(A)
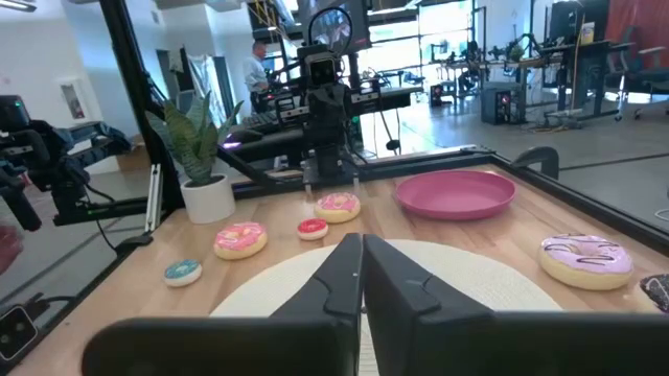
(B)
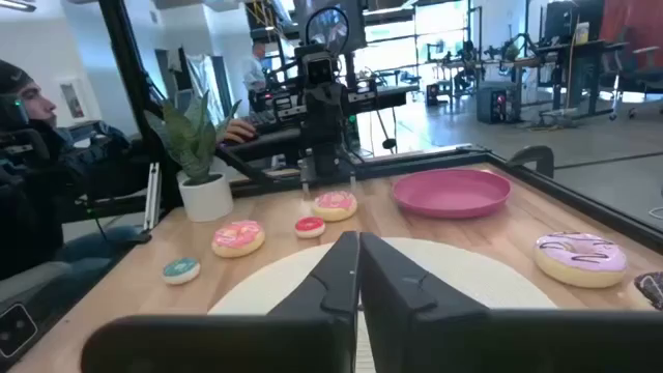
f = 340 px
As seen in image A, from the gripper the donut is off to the right.
